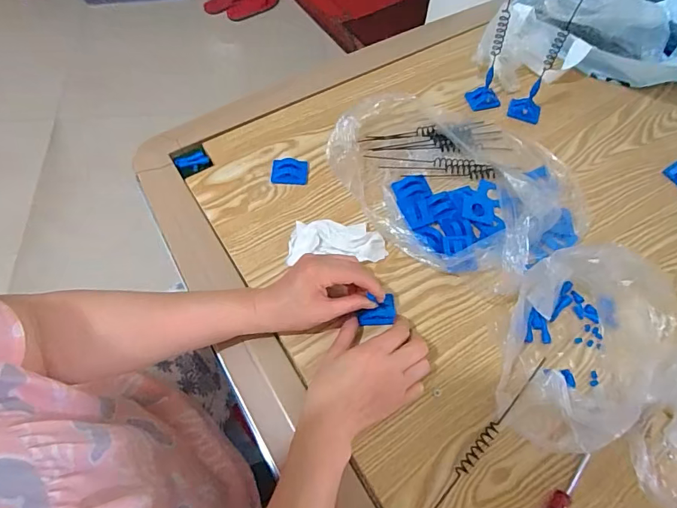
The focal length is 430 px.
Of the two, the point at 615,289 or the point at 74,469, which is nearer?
the point at 74,469

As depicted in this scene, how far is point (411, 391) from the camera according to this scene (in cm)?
40.7

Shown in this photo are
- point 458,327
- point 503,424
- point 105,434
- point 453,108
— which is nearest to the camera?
point 105,434

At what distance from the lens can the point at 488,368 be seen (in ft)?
1.438

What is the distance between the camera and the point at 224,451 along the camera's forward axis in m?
0.532

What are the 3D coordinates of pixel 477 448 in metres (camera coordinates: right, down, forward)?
(0.132, 0.185, 0.399)

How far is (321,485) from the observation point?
1.155 ft

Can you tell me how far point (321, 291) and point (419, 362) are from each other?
11.7 centimetres

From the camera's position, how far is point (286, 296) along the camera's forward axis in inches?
16.30

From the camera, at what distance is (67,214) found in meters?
1.486

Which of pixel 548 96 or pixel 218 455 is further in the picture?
pixel 548 96

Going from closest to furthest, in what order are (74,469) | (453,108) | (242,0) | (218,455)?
(74,469) < (218,455) < (453,108) < (242,0)

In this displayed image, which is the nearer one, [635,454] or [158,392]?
[635,454]

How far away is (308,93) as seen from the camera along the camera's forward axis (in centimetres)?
62.8

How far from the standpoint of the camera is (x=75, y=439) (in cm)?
32.8

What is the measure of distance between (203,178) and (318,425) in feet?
1.096

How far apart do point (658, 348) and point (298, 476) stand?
0.376 metres

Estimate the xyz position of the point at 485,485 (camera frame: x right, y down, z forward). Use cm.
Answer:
(13.6, 21.4, 38.8)

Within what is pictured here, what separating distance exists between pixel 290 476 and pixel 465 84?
0.570 metres

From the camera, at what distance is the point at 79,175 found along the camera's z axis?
60.32 inches

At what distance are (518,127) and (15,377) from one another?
626 mm

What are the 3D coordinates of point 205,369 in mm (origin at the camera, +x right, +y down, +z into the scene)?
(-188, 164, 617)

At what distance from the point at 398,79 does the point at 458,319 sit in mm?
380
